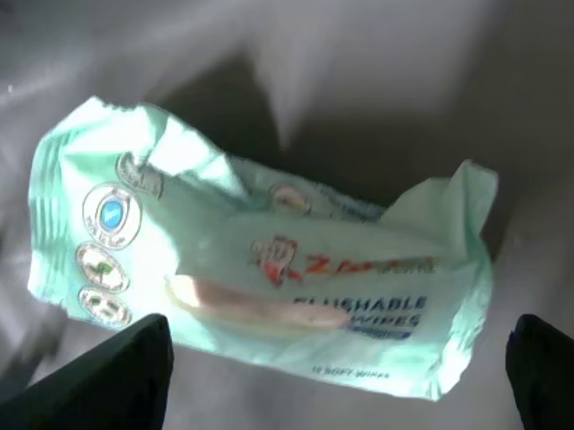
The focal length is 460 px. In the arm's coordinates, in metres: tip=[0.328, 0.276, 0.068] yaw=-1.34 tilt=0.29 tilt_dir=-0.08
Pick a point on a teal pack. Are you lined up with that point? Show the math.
Teal pack: at (321, 285)
Where the gripper would land: (331, 317)
Error right in the picture ≈ -0.001 m
Error up in the picture ≈ 0.008 m
Picture right, in the arm's axes = (cos(yaw), sin(yaw)) = (cos(-1.34), sin(-1.34)) = (0.229, -0.973)
Picture up, in the arm's axes = (-sin(yaw), cos(yaw)) = (0.973, 0.229)
Move = error right × picture right + error up × picture up = -0.001 × (0.229, -0.973) + 0.008 × (0.973, 0.229) = (0.008, 0.003) m
Target = tip + move = (0.328, 0.276) + (0.008, 0.003) = (0.336, 0.279) m
Distance to move = √(0.008² + 0.003²) = 0.009 m
Lined up (within 0.02 m)? 0.009 < 0.02, so yes
